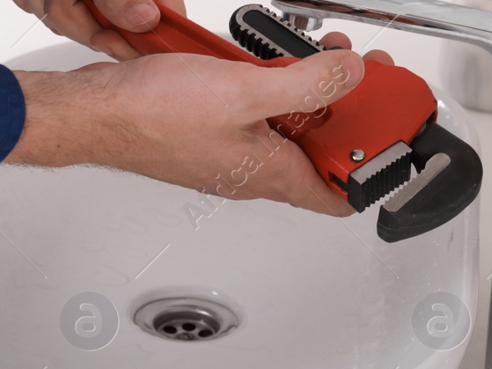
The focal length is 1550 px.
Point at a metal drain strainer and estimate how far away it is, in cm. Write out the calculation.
Pixel: (186, 319)
Edges: (134, 316), (239, 320)
Size in the image = √((239 − 134)² + (320 − 316)²) = 105 px
True size ≈ 6.9 cm
Depth = focal length × true size / size in the image = 1550 × 6.9 / 105 = 101.9 cm
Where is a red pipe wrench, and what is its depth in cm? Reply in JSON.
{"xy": [331, 131], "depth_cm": 82.3}
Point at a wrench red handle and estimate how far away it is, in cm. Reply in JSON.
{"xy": [139, 40], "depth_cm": 95.5}
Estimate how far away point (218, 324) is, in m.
1.001
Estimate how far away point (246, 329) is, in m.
0.986
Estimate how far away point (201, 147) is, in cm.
83.0
